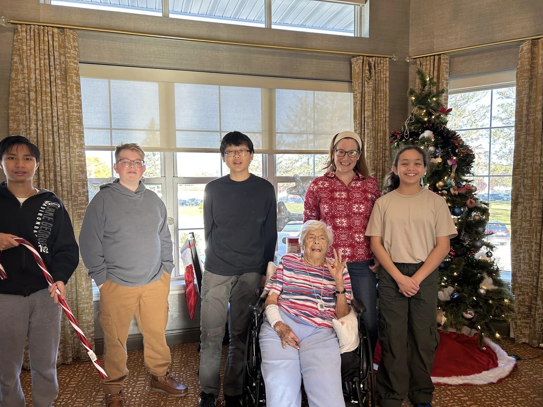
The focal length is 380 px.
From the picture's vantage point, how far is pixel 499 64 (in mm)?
3348

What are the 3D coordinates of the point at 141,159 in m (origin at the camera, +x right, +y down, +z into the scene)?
(-0.81, -0.27, 2.34)

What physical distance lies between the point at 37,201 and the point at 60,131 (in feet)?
3.38

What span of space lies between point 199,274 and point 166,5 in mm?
2246

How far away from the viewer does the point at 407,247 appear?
89.2 inches

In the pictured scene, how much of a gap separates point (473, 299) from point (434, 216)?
1.07 metres

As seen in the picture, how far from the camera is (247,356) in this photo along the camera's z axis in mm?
1999

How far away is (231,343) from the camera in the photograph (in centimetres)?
233

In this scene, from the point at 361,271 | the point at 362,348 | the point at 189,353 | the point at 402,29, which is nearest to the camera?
the point at 362,348

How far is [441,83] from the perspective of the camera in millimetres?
3490

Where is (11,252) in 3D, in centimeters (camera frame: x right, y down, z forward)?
(-135, 26, 197)

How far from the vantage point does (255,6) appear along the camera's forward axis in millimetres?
3441

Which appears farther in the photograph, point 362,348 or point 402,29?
point 402,29

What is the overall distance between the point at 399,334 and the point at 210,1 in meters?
3.05

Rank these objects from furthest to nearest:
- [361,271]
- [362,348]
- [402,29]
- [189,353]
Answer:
[402,29] → [189,353] → [361,271] → [362,348]

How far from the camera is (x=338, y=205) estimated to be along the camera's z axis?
8.00 feet

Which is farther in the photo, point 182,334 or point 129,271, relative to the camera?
point 182,334

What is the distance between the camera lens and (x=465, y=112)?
144 inches

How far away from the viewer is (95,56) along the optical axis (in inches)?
118

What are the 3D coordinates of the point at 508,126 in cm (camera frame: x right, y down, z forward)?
(217, -71, 346)

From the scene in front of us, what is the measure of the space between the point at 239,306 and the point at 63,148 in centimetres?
183

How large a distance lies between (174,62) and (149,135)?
0.65 m

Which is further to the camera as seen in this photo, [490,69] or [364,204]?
[490,69]
